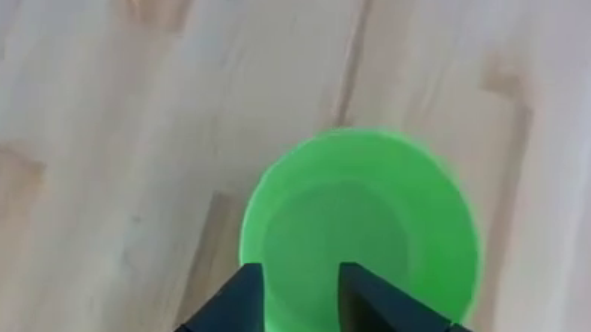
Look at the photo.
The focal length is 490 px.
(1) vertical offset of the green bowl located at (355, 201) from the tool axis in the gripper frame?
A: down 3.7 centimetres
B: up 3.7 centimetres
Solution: A
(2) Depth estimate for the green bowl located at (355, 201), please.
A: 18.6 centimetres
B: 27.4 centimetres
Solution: B
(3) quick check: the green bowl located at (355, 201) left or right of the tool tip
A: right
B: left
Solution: A
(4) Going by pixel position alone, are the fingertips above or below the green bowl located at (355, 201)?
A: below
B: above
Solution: A
